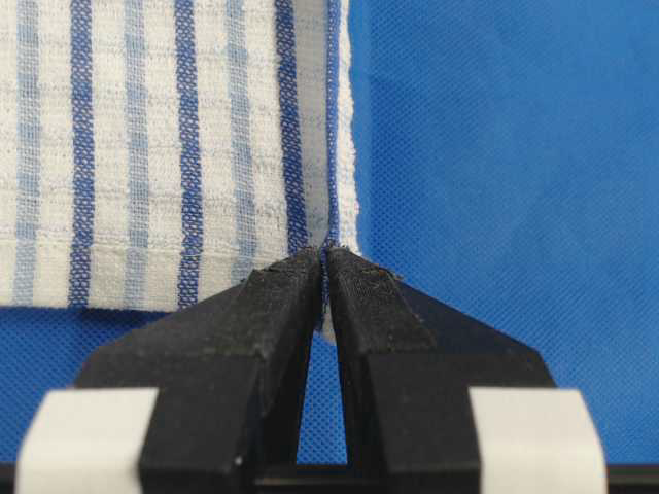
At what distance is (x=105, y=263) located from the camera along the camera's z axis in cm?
16.4

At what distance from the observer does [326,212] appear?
0.575ft

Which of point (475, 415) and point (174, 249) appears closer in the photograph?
point (475, 415)

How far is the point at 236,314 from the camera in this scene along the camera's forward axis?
0.109 meters

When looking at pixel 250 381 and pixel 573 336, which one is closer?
pixel 250 381

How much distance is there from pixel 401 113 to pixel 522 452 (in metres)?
0.131

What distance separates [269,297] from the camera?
11.7 cm

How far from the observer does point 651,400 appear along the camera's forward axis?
20.4cm

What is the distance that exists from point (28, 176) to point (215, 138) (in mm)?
48

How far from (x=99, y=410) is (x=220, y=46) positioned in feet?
0.403

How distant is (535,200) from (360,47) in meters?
0.069

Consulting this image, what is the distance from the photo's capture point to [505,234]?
0.637 ft

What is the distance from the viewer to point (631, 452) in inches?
7.95

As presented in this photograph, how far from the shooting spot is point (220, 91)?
174 mm

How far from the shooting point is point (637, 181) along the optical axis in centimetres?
20.5

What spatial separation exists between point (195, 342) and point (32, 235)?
0.085m

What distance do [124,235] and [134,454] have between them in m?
0.104

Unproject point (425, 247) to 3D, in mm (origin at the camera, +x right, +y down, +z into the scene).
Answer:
(31, 1, 188)

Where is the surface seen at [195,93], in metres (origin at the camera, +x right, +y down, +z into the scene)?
(-0.032, -0.039, 0.172)

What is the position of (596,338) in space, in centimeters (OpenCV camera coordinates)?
(8.5, 2.9, 20.0)
